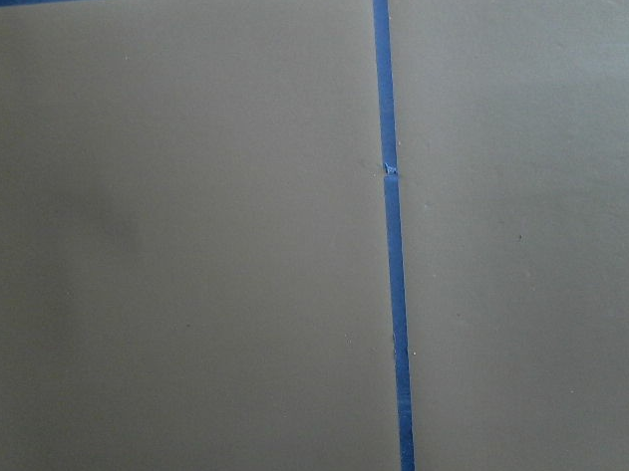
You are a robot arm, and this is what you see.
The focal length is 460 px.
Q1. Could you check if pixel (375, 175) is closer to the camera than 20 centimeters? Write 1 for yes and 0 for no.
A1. 0

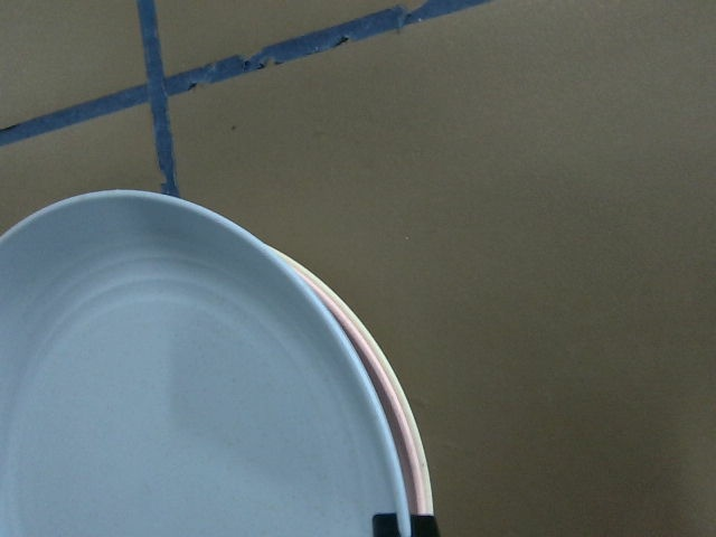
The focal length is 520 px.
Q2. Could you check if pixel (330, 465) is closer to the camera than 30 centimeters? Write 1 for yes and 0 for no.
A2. 1

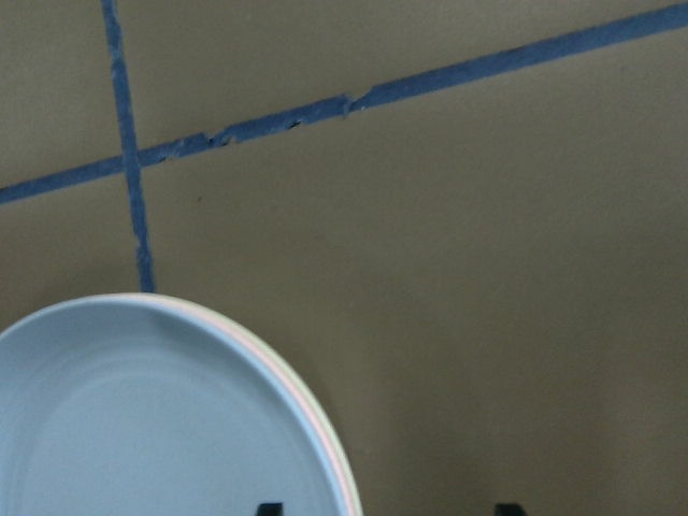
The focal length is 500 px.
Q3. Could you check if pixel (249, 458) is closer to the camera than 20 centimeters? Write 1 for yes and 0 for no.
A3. 0

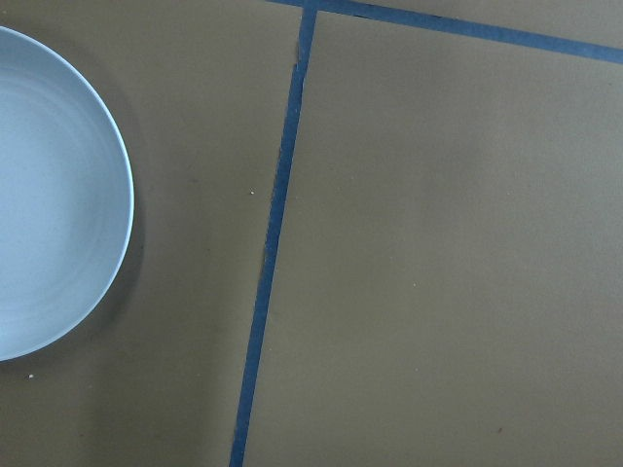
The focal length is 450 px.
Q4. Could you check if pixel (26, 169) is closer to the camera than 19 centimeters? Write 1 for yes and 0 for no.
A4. 0

